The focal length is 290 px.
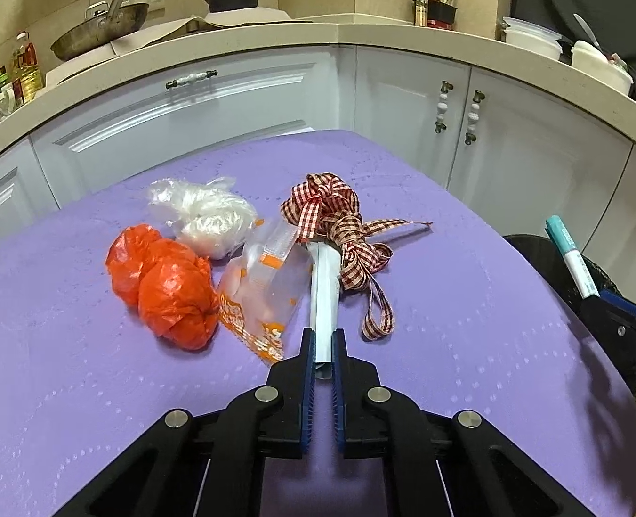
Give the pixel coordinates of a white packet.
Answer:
(326,292)

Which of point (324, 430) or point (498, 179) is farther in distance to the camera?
point (498, 179)

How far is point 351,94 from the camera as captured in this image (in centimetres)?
72.1

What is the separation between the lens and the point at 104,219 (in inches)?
9.49

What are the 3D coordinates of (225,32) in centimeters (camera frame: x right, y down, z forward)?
(-20.4, -49.4, 46.9)

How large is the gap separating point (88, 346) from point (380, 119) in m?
0.76

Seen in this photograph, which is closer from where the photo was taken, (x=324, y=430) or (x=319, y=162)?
(x=324, y=430)

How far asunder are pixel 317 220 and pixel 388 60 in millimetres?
633

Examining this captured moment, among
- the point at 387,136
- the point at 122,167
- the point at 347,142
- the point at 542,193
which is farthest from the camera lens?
the point at 387,136

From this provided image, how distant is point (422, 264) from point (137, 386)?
18.7 cm

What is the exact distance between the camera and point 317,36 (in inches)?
23.19

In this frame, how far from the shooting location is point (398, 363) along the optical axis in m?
0.13

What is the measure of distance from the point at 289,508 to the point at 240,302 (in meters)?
0.10

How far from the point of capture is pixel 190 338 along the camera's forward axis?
0.419ft

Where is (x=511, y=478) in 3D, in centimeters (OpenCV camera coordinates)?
(4.7, 5.4, 4.3)

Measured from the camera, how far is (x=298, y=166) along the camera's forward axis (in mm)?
283

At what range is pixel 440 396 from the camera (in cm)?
11.9

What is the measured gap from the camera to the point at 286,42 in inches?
22.10
